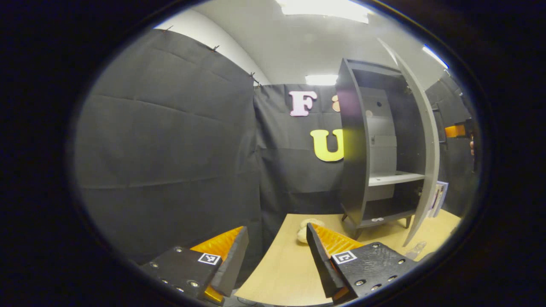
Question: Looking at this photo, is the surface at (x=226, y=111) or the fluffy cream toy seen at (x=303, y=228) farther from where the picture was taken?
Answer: the surface at (x=226, y=111)

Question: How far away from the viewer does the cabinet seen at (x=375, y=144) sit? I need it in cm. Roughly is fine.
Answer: 65 cm

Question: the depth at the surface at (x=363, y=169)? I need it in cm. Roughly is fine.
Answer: 45 cm

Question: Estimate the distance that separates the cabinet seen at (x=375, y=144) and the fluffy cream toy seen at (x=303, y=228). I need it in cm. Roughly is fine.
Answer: 68 cm

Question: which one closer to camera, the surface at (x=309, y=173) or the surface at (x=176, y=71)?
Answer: the surface at (x=176, y=71)

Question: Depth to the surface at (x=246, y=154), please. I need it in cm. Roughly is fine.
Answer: 106 cm

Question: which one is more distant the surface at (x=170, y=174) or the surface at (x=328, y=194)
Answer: the surface at (x=328, y=194)

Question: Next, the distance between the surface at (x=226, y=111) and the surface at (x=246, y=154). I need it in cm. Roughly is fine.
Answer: 41 cm

